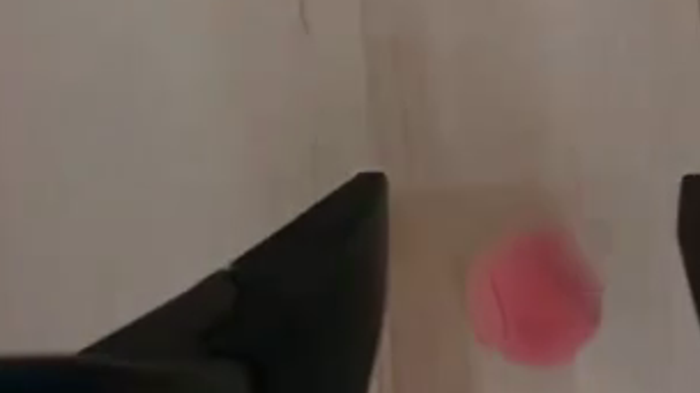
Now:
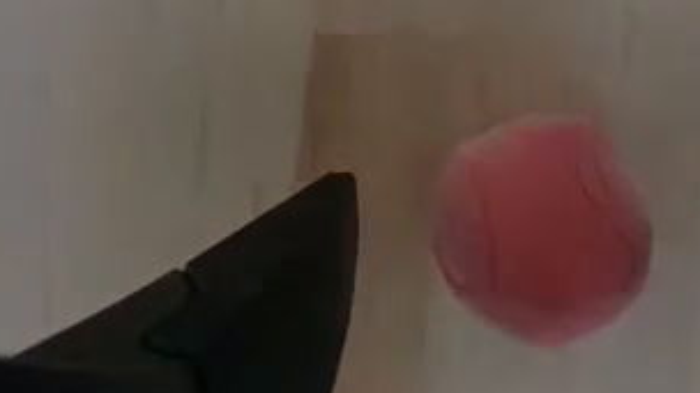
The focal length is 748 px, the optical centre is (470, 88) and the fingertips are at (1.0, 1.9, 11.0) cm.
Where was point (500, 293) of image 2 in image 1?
[510, 339]
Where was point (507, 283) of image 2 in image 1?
[514, 332]
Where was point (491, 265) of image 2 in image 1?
[503, 324]
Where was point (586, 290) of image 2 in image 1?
[563, 324]
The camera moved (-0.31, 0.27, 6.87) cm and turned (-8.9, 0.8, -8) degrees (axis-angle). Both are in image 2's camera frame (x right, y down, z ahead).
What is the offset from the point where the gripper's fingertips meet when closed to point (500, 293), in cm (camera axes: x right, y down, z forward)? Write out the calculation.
Match in image 1: (510, 339)
Lens distortion: small
Corrected for the turn = (510, 339) rotated by (8.9, -0.8, 8) degrees = (472, 218)
Disparity in y = 218 - 293 = -75 px
Pixels from centre = 218 - 88 = 130 px
Depth = (focal length * move down - pixels from centre * move ahead) / disparity = (748 * 0.27 - 130 * 6.87) / (-75) = (201.96 - 893.1) / (-75) = -691.14 / (-75) = 9.2 cm
Right of the camera = (x - centre x) * depth / focal length = (500 - 470) * 9.2 / 748 = 0.4 cm
Down from the camera = (y - centre y) * depth / focal length = (293 - 88) * 9.2 / 748 = 2.5 cm
From the fingertips = (right, down, depth) - fingertips = (0.4, 2.5, 9.2) - (1.0, 1.9, 11.0) = (-0.6, 0.6, -1.8) cm
If I closed now, would that point be between the fingertips? yes
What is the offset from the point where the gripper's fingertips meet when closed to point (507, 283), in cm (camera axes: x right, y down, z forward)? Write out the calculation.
Match in image 1: (514, 332)
Lens distortion: small
Corrected for the turn = (514, 332) rotated by (8.9, -0.8, 8) degrees = (477, 212)
Disparity in y = 212 - 283 = -71 px
Pixels from centre = 212 - 88 = 124 px
Depth = (focal length * move down - pixels from centre * move ahead) / disparity = (748 * 0.27 - 124 * 6.87) / (-71) = (201.96 - 851.88) / (-71) = -649.92 / (-71) = 9.2 cm
Right of the camera = (x - centre x) * depth / focal length = (507 - 470) * 9.2 / 748 = 0.5 cm
Down from the camera = (y - centre y) * depth / focal length = (283 - 88) * 9.2 / 748 = 2.4 cm
From the fingertips = (right, down, depth) - fingertips = (0.5, 2.4, 9.2) - (1.0, 1.9, 11.0) = (-0.5, 0.5, -1.8) cm
If I closed now, would that point be between the fingertips? yes
